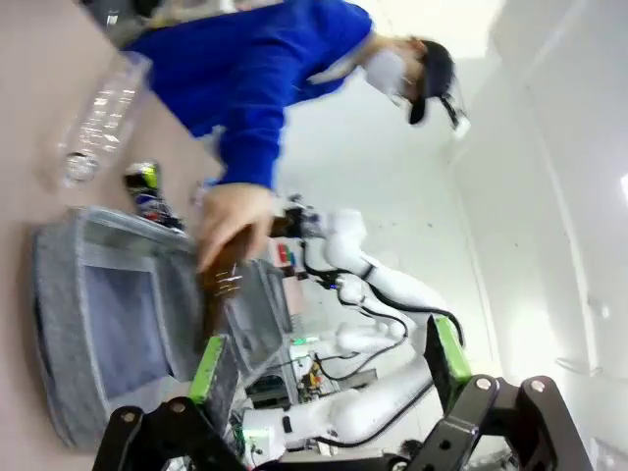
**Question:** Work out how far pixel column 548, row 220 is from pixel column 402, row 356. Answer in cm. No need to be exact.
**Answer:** 189 centimetres

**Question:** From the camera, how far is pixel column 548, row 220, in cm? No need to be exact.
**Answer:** 209 centimetres

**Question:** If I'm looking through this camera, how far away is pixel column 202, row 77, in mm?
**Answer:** 677 millimetres

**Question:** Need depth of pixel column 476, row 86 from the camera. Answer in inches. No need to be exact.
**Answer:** 97 inches

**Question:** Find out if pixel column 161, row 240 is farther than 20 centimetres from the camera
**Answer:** Yep

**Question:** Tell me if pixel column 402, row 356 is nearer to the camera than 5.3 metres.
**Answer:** Yep

